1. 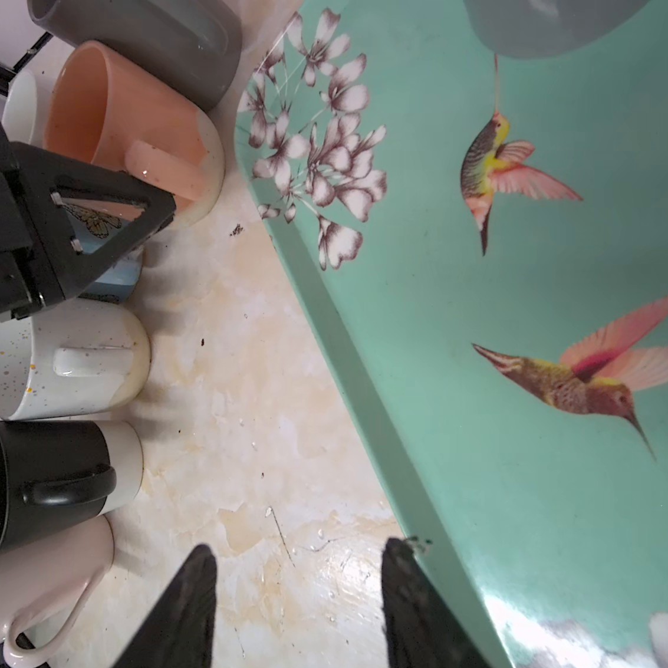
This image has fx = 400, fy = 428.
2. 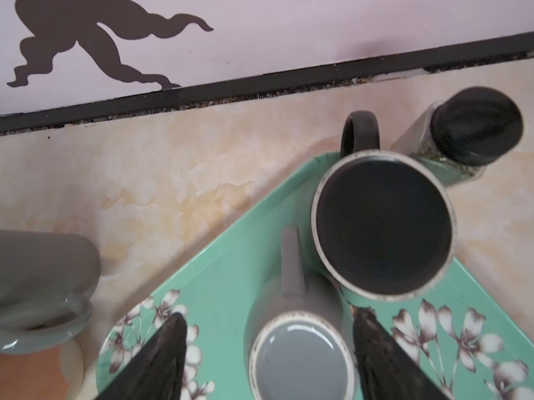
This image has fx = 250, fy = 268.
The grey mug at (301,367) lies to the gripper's right.
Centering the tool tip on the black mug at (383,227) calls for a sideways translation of 7 cm to the right.
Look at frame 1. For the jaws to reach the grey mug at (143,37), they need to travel 9 cm to the left, 13 cm up and 24 cm forward.
